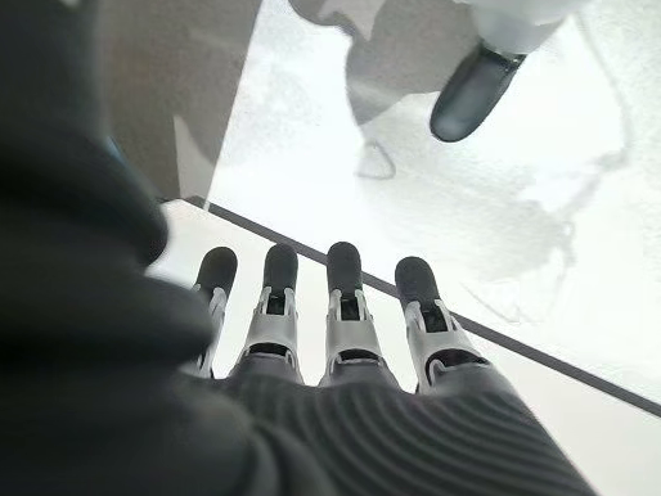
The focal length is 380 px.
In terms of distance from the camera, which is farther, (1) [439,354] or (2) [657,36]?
(2) [657,36]

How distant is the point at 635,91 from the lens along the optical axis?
1.656 feet

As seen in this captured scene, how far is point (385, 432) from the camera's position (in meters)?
0.066

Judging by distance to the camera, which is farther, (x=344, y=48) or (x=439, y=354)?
(x=344, y=48)

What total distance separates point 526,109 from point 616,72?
0.325 ft

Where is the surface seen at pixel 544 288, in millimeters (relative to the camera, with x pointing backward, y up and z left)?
(-568, -56, -291)

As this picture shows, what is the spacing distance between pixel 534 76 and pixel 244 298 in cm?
45.0

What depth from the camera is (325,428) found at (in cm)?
6.5

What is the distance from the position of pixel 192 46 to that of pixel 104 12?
0.527 feet

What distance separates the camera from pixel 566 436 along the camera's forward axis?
0.388 metres

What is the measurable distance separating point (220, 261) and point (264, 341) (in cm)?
3.7

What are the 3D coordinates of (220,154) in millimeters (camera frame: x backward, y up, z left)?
(-619, 155, 182)

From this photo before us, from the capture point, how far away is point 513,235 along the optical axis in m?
0.565

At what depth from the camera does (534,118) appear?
1.743 feet

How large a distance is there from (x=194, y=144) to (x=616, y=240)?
61.6 centimetres

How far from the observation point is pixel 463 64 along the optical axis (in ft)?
1.655

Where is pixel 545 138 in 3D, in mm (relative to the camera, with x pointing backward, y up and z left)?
(-534, 140, -271)

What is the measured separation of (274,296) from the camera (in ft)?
0.447

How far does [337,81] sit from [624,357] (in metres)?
0.546

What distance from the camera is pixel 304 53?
56.0 centimetres

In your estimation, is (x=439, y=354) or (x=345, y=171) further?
(x=345, y=171)
